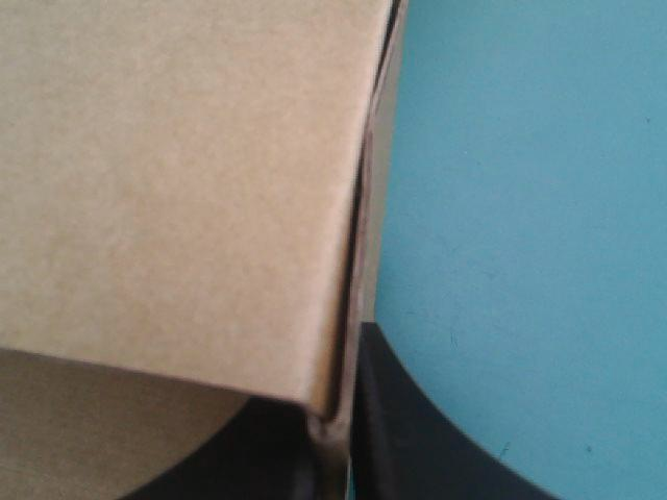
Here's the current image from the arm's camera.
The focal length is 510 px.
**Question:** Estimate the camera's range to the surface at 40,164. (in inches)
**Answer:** Depth: 3.2 in.

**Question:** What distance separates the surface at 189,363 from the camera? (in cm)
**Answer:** Close to 6.5 cm.

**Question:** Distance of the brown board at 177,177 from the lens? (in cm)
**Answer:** 8.0 cm.

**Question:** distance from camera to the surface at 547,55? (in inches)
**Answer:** The surface at 547,55 sits about 11.0 in away.

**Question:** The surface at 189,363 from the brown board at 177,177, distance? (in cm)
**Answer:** The distance is about 2.9 cm.

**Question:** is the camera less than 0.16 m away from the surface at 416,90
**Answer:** No

